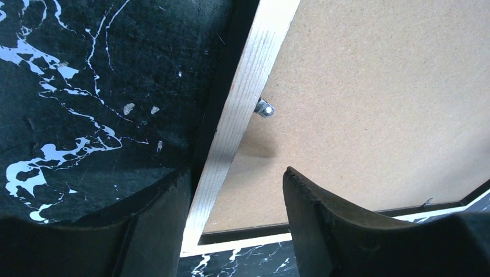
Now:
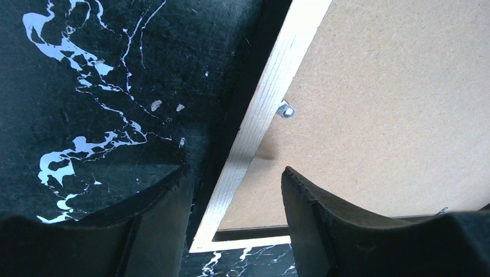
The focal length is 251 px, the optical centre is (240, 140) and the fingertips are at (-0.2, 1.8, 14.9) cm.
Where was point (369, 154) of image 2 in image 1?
[352, 150]
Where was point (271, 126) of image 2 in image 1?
[251, 125]
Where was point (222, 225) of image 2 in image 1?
[207, 228]
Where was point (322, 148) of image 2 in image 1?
[305, 145]
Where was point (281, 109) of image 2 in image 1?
[259, 108]
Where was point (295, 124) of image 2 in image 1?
[275, 123]
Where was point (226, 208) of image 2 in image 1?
[209, 210]
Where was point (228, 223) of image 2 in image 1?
[214, 225]
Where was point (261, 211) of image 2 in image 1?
[247, 212]
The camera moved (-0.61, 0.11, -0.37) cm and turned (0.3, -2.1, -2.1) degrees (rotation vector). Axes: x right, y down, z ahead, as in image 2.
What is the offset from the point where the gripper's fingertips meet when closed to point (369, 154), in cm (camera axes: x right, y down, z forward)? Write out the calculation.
Same point in image 1: (352, 150)
Lens distortion: small
Without the rotation = (352, 150) rotated by (-0.3, 2.1, 2.1) degrees = (363, 156)
Shift in x = 363 − 369 = -6 px, too small to triangulate
Estimated depth ≈ 18.7 cm
Right of the camera = (x − centre x) × depth / focal length = (369 − 240) × 18.7 / 251 = 9.6 cm
Down from the camera = (y − centre y) × depth / focal length = (154 − 140) × 18.7 / 251 = 1.0 cm
Offset = (right, down, depth) − fingertips = (9.6, 1.0, 18.7) − (-0.2, 1.8, 14.9) = (9.8, -0.8, 3.8) cm
Between the fingers? no
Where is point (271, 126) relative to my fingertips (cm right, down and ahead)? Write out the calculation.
Same point in image 1: (251, 125)
Lens distortion: small
Without the rotation = (251, 125) rotated by (-0.3, 2.1, 2.1) degrees = (261, 127)
Shift in x = 261 − 271 = -10 px
Pixels from centre = 261 − 240 = 21 px
Depth = (focal length × move right − pixels from centre × move ahead) / shift = (251 × (-0.61) − 21 × (-0.37)) / (-10) = (-153.11 − (-7.77)) / (-10) = -145.34 / (-10) = 14.5 cm
Right of the camera = (x − centre x) × depth / focal length = (271 − 240) × 14.5 / 251 = 1.8 cm
Down from the camera = (y − centre y) × depth / focal length = (126 − 140) × 14.5 / 251 = -0.8 cm
Offset = (right, down, depth) − fingertips = (1.8, -0.8, 14.5) − (-0.2, 1.8, 14.9) = (2.0, -2.6, -0.4) cm
Between the fingers? no
